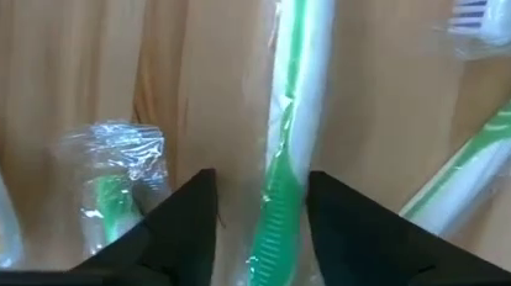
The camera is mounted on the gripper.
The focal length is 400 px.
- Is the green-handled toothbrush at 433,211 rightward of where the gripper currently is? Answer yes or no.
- Yes
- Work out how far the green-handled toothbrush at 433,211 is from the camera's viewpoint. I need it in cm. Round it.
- 10 cm
